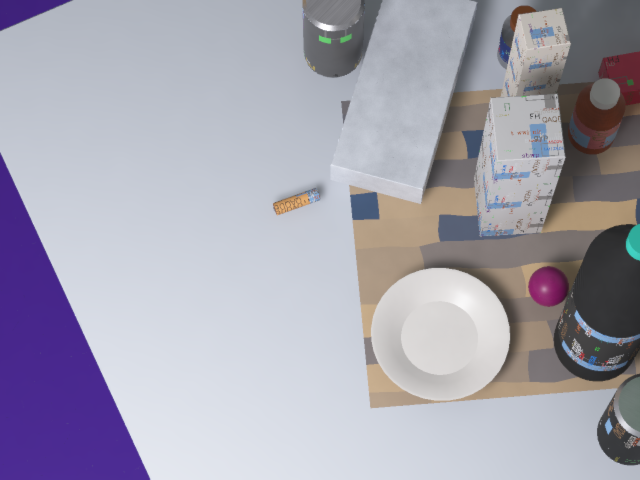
> Is point (425, 457) less than 3.2 meters away from where the picture was taken?
Yes
> How far is the can at pixel (333, 35) from the box at pixel (403, 96)?
0.11 meters
> Q: distance between the plate at pixel (440, 334) and point (425, 457)?
0.13 meters
> I'd like the distance from the camera to the plate at pixel (440, 334).
1.85 meters
